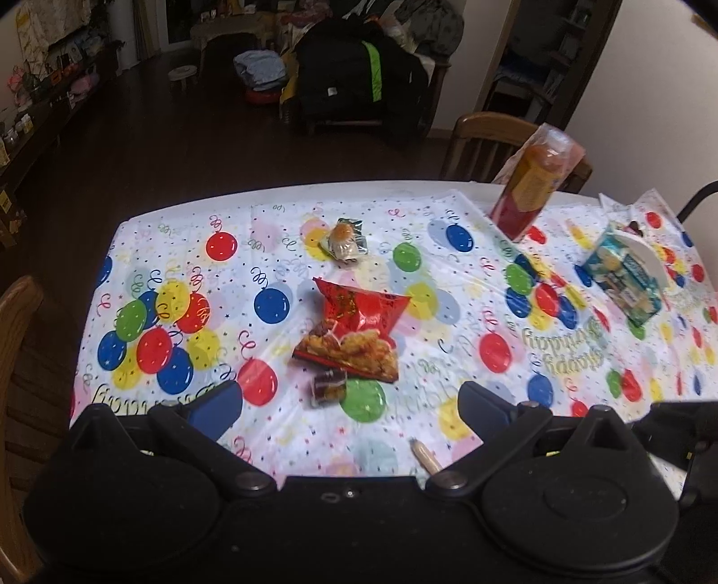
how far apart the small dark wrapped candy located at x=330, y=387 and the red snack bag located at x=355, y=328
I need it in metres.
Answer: around 0.056 meters
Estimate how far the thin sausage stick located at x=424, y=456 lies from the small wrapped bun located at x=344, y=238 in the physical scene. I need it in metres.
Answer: around 0.250 meters
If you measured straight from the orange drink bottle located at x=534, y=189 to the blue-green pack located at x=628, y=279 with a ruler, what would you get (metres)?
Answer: around 0.225 meters
